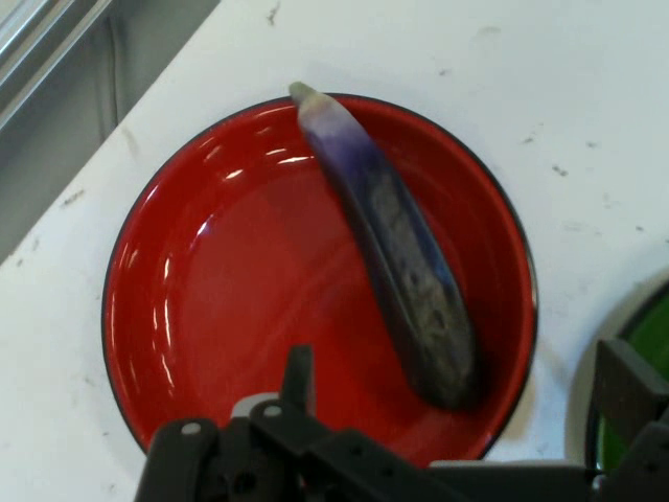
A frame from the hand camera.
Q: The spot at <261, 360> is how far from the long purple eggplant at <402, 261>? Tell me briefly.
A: Roughly 109 mm in a straight line.
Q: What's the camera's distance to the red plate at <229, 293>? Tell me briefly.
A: Somewhere near 390 mm.
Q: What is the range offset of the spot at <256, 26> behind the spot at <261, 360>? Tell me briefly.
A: Something like 58 mm.
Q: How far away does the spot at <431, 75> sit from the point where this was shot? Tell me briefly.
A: Maybe 405 mm.
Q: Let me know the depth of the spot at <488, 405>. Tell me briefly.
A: Around 324 mm.
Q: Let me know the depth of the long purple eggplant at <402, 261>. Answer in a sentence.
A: I'd estimate 332 mm.
